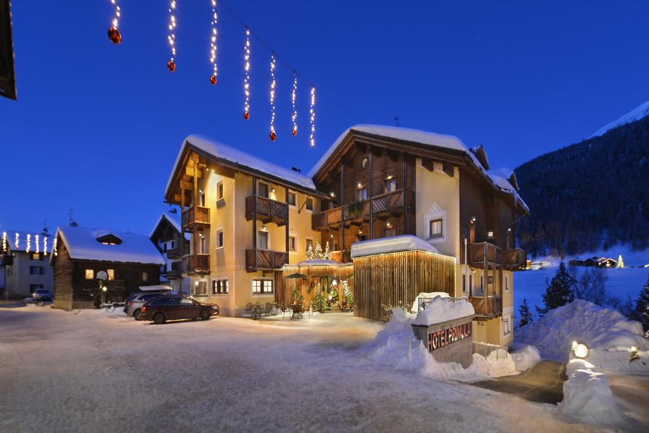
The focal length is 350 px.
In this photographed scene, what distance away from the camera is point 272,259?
22.9 meters

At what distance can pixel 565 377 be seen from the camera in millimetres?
17797

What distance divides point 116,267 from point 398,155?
2914 centimetres

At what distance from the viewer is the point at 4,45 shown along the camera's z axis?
7.41 metres

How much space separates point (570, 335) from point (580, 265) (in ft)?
162

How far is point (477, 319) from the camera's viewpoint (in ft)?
62.8

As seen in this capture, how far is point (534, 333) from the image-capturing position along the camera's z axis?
30703mm

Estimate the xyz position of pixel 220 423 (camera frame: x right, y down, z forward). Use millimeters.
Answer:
(-1667, 3324, 5586)

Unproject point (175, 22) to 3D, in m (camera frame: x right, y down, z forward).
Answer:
(-4.22, -5.48, 9.81)

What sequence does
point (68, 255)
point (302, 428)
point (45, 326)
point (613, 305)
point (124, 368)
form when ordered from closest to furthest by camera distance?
point (302, 428) < point (124, 368) < point (45, 326) < point (68, 255) < point (613, 305)

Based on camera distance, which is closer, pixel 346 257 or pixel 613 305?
pixel 346 257

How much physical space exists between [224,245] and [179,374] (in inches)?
626

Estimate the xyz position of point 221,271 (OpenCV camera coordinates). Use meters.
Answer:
(-7.05, 3.73, 23.77)

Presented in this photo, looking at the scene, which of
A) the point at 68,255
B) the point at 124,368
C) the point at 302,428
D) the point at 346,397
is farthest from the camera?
the point at 68,255

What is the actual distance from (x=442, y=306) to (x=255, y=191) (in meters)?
15.1

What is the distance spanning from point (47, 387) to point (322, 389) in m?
5.75

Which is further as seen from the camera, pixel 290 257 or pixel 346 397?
pixel 290 257

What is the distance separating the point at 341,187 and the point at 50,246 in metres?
47.8

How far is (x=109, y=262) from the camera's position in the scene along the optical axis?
3359 centimetres

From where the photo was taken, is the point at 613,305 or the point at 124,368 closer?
the point at 124,368

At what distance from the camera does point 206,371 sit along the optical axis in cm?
850

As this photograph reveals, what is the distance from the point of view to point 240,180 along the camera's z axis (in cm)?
2320

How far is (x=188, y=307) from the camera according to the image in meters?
19.1
